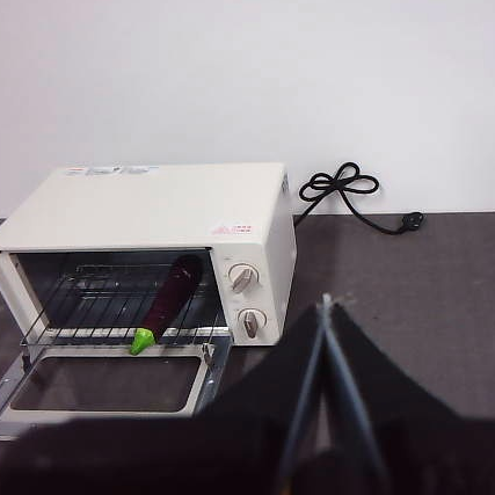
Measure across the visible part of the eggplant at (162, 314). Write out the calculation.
Real size ≈ 13.9 cm
Endpoints: (144, 348), (195, 256)
Apparent size = sqrt((195 - 144)^2 + (348 - 256)^2) = 105 px
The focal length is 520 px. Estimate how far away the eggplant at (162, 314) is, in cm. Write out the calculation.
Depth = focal length * real size / apparent size = 520 * 13.9 / 105 = 68.8 cm
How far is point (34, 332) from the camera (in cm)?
73.1
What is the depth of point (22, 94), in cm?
94.2
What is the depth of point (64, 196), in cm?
73.7
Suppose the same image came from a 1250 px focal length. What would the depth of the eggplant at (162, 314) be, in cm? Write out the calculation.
Depth = focal length * real size / apparent size = 1250 * 13.9 / 105 = 165.5 cm
